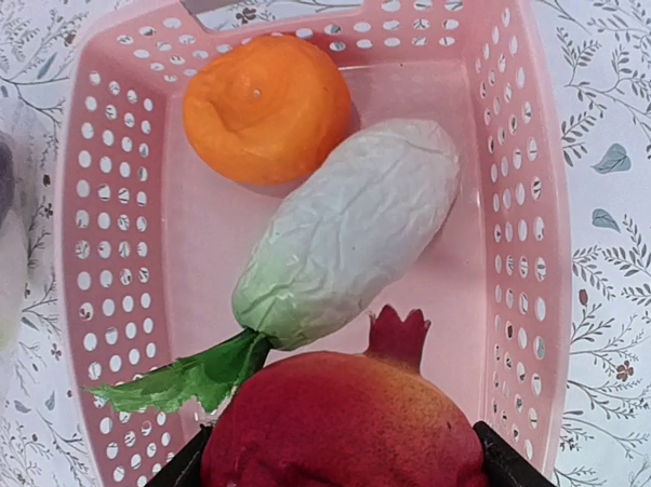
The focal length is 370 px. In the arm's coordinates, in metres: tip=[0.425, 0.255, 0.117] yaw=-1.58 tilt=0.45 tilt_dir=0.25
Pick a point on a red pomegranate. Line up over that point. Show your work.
Red pomegranate: pixel (330, 434)
Going straight down, the gripper lands at: (367, 351)
Error right in the image ≈ 0.001 m
Error up in the image ≈ 0.020 m, after correcting for the viewing angle (in raw pixels, the point is below the landing spot)
Image right, in the arm's axes = (cos(yaw), sin(yaw)) = (cos(-1.58), sin(-1.58)) = (-0.009, -1.000)
Image up, in the arm's axes = (-sin(yaw), cos(yaw)) = (1.000, -0.009)
Move = error right * image right + error up * image up = 0.001 * (-0.009, -1.000) + 0.020 * (1.000, -0.009) = (0.020, -0.001) m
New position = tip + move = (0.425, 0.255) + (0.020, -0.001) = (0.445, 0.254) m
Length of the move = sqrt(0.020^2 + (-0.001)^2) = 0.02002 m
Lined up before moving (within 0.02 m)? 0.02002 >= 0.02, so no
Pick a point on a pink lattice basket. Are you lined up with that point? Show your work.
Pink lattice basket: pixel (157, 232)
Going straight down, the gripper lands at: (367, 351)
Error right in the image ≈ -0.126 m
Error up in the image ≈ 0.069 m
Image right, in the arm's axes = (cos(yaw), sin(yaw)) = (cos(-1.58), sin(-1.58)) = (-0.009, -1.000)
Image up, in the arm's axes = (-sin(yaw), cos(yaw)) = (1.000, -0.009)
Move = error right * image right + error up * image up = -0.126 * (-0.009, -1.000) + 0.069 * (1.000, -0.009) = (0.070, 0.125) m
New position = tip + move = (0.425, 0.255) + (0.070, 0.125) = (0.495, 0.380) m
Length of the move = sqrt(0.070^2 + 0.125^2) = 0.143 m
Lined up (within 0.02 m)? 0.143 >= 0.02, so no
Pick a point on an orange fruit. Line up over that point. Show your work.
Orange fruit: pixel (267, 107)
Going straight down, the gripper lands at: (367, 351)
Error right in the image ≈ -0.038 m
Error up in the image ≈ 0.118 m
Image right, in the arm's axes = (cos(yaw), sin(yaw)) = (cos(-1.58), sin(-1.58)) = (-0.009, -1.000)
Image up, in the arm's axes = (-sin(yaw), cos(yaw)) = (1.000, -0.009)
Move = error right * image right + error up * image up = -0.038 * (-0.009, -1.000) + 0.118 * (1.000, -0.009) = (0.118, 0.037) m
New position = tip + move = (0.425, 0.255) + (0.118, 0.037) = (0.543, 0.292) m
Length of the move = sqrt(0.118^2 + 0.037^2) = 0.124 m
Lined up before moving (within 0.02 m)? 0.124 >= 0.02, so no
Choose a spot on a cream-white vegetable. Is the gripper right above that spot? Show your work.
Cream-white vegetable: pixel (349, 232)
Going straight down, the gripper lands at: (367, 351)
Error right in the image ≈ -0.001 m
Error up in the image ≈ 0.060 m
Image right, in the arm's axes = (cos(yaw), sin(yaw)) = (cos(-1.58), sin(-1.58)) = (-0.009, -1.000)
Image up, in the arm's axes = (-sin(yaw), cos(yaw)) = (1.000, -0.009)
Move = error right * image right + error up * image up = -0.001 * (-0.009, -1.000) + 0.060 * (1.000, -0.009) = (0.060, 0.000) m
New position = tip + move = (0.425, 0.255) + (0.060, 0.000) = (0.485, 0.255) m
Length of the move = sqrt(0.060^2 + 0.000^2) = 0.060 m
Lined up (within 0.02 m)? 0.060 >= 0.02, so no
